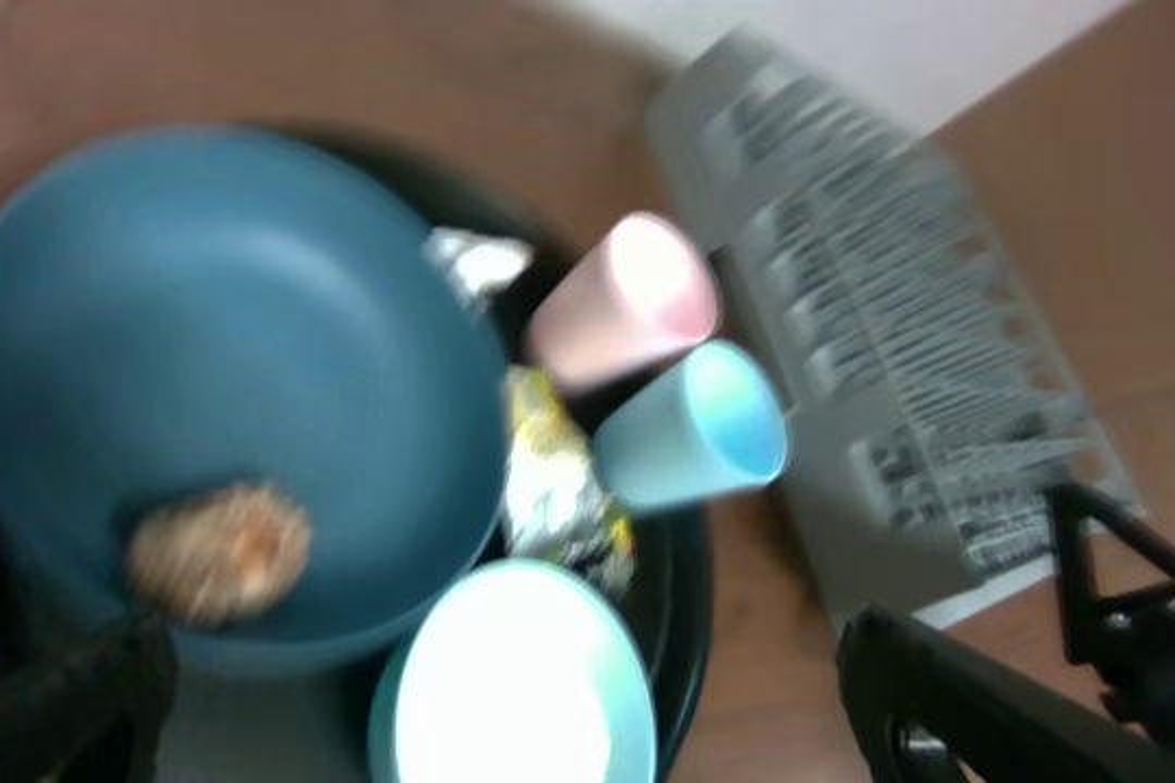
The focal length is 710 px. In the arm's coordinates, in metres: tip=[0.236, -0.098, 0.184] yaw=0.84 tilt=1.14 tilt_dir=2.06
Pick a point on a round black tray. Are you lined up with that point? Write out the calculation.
Round black tray: at (251, 729)
Going straight down, the gripper lands at: (146, 750)
Offset right in the picture ≈ 0.032 m
Offset up in the picture ≈ 0.009 m
Picture right, in the arm's axes = (cos(yaw), sin(yaw)) = (cos(0.84), sin(0.84)) = (0.667, 0.745)
Picture up, in the arm's axes = (-sin(yaw), cos(yaw)) = (-0.745, 0.667)
Move = offset right × picture right + offset up × picture up = 0.032 × (0.667, 0.745) + 0.009 × (-0.745, 0.667) = (0.015, 0.030) m
Target = tip + move = (0.236, -0.098) + (0.015, 0.030) = (0.251, -0.068) m
Length of the move = √(0.015² + 0.030²) = 0.034 m
Lined up (within 0.02 m)? 0.034 ≥ 0.02, so no
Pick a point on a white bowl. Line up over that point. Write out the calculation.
White bowl: at (512, 699)
Going straight down, the gripper lands at: (146, 750)
Offset right in the picture ≈ 0.134 m
Offset up in the picture ≈ 0.027 m
Picture right, in the arm's axes = (cos(yaw), sin(yaw)) = (cos(0.84), sin(0.84)) = (0.667, 0.745)
Picture up, in the arm's axes = (-sin(yaw), cos(yaw)) = (-0.745, 0.667)
Move = offset right × picture right + offset up × picture up = 0.134 × (0.667, 0.745) + 0.027 × (-0.745, 0.667) = (0.069, 0.118) m
Target = tip + move = (0.236, -0.098) + (0.069, 0.118) = (0.305, 0.020) m
Length of the move = √(0.069² + 0.118²) = 0.137 m
Lined up to begin with (within 0.02 m)? 0.137 ≥ 0.02, so no
